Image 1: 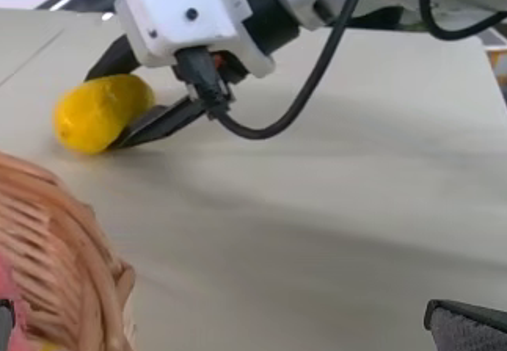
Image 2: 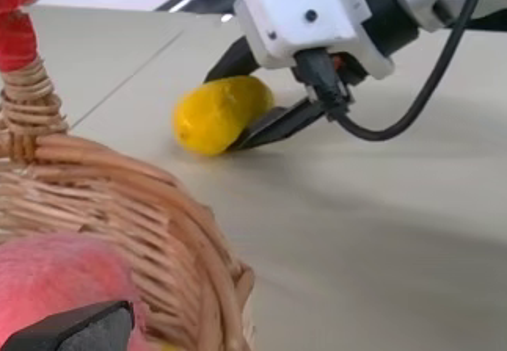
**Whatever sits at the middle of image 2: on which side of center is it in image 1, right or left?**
left

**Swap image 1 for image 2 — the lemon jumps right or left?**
right

